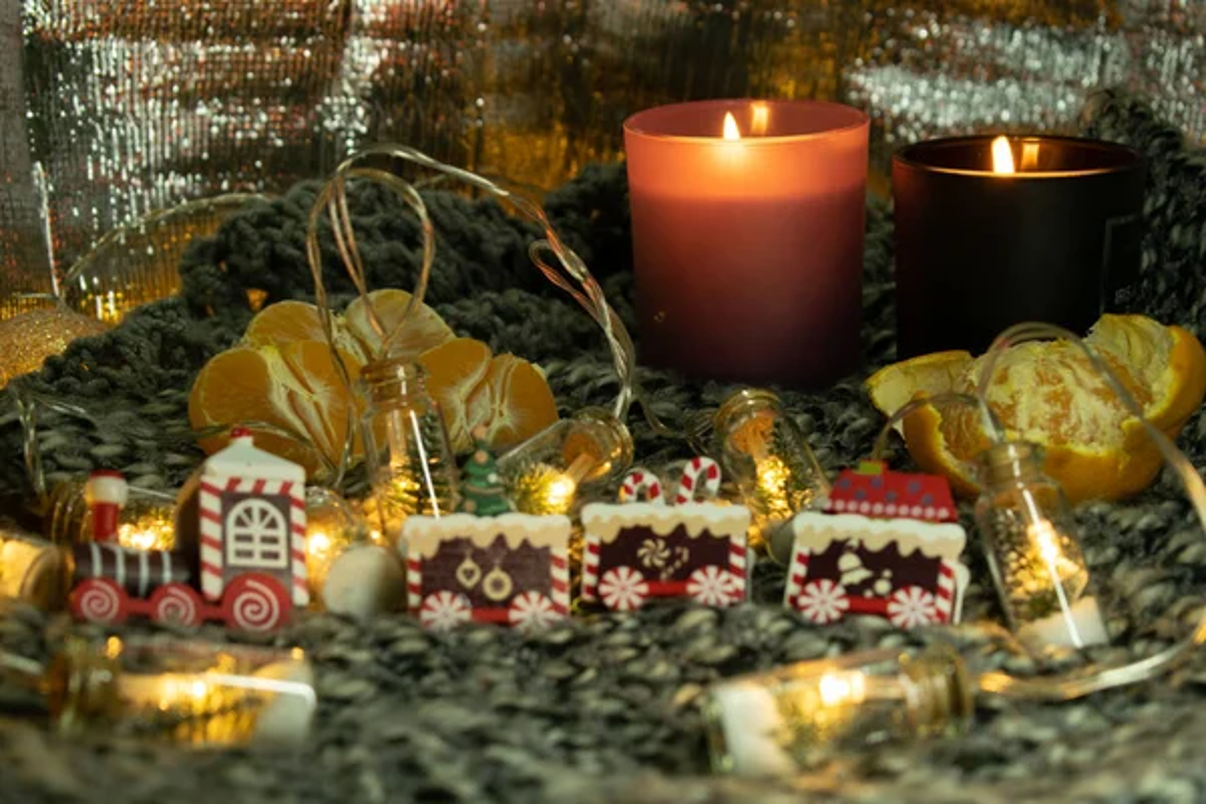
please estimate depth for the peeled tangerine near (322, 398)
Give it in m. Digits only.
0.667
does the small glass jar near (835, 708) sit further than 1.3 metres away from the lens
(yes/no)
No
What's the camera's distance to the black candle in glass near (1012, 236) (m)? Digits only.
0.686
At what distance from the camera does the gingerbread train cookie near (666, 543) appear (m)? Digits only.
0.591
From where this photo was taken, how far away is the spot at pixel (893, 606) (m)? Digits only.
0.580
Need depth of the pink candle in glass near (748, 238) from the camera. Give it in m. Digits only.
0.716
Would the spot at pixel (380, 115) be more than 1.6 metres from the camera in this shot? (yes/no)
No
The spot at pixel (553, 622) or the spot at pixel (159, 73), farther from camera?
spot at pixel (159, 73)
